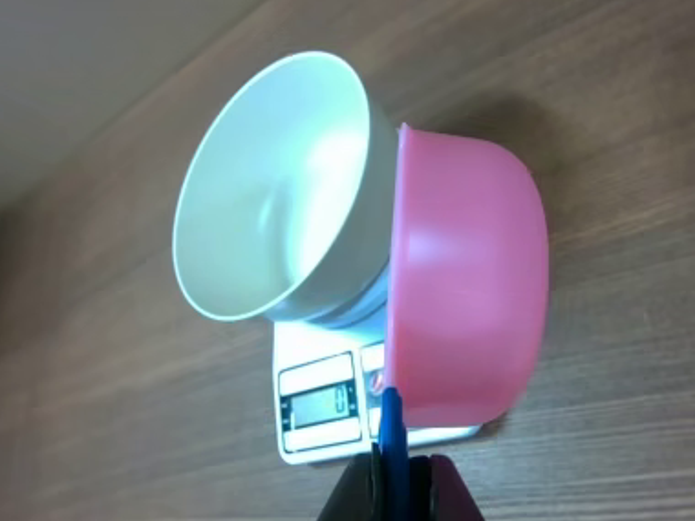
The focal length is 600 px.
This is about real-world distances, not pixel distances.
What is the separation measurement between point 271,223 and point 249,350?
111 mm

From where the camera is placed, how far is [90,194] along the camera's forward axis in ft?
2.590

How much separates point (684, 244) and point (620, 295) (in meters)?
0.039

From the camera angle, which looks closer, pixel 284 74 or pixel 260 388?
pixel 284 74

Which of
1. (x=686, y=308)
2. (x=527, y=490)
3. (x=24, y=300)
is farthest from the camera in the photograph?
(x=24, y=300)

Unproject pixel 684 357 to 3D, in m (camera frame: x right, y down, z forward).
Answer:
(0.157, 0.045, 0.260)

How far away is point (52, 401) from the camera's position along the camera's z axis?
0.682 metres

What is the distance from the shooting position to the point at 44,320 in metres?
0.765

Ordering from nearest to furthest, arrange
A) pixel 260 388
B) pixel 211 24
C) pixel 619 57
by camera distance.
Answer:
pixel 619 57 → pixel 260 388 → pixel 211 24

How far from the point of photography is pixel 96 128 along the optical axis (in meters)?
0.824

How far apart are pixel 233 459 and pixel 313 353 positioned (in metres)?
0.123

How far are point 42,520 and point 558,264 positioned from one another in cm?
57.5

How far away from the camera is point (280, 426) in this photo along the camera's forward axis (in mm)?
398

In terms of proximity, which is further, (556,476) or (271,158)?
(271,158)

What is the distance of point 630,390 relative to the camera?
0.273m

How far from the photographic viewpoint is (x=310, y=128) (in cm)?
40.4

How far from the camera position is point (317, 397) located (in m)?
0.382

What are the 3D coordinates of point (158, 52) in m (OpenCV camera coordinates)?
(-0.213, -0.237, 0.699)

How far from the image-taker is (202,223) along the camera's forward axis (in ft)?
1.333

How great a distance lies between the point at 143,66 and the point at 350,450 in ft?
1.812

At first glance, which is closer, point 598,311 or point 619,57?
point 598,311

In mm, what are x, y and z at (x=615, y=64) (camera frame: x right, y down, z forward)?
(156, -114, 331)

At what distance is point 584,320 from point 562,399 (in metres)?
0.042
